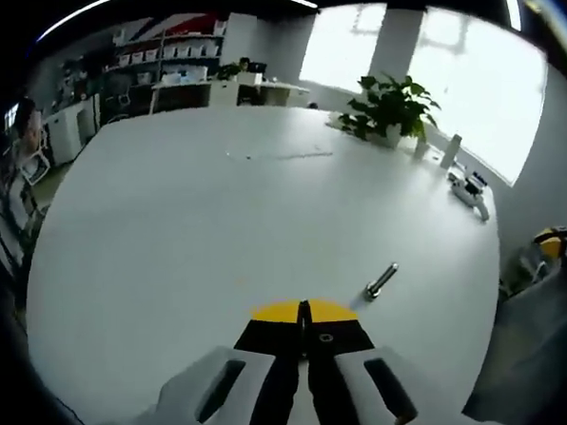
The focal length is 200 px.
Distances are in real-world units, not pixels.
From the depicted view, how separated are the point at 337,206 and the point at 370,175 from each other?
0.693 feet

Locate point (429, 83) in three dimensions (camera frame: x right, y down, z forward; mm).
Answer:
(1769, -1626, 1605)

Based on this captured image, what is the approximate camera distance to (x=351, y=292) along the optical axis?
0.698 feet

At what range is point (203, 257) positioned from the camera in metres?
0.218

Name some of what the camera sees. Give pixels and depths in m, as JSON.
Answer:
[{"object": "silver metal bolt", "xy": [381, 280], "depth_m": 0.187}, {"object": "broad white bench", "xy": [221, 217], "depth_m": 0.275}, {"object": "leafy green potted plant", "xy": [390, 108], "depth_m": 0.686}]

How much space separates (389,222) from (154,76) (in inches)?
213.52

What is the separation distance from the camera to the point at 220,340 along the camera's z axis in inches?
5.87

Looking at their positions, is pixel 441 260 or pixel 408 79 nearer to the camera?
pixel 441 260

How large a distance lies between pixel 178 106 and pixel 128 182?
4.501 meters

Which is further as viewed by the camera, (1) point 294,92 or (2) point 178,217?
(1) point 294,92

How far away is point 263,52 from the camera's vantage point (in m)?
4.166

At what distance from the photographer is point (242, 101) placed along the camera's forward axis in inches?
135.99

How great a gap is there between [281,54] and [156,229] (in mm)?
5486

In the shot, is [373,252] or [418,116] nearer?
[373,252]

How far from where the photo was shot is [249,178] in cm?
36.6

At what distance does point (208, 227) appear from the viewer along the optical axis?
0.835ft

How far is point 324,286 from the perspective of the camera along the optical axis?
0.707ft

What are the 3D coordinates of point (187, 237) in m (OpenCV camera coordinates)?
(-0.123, 0.031, 0.235)
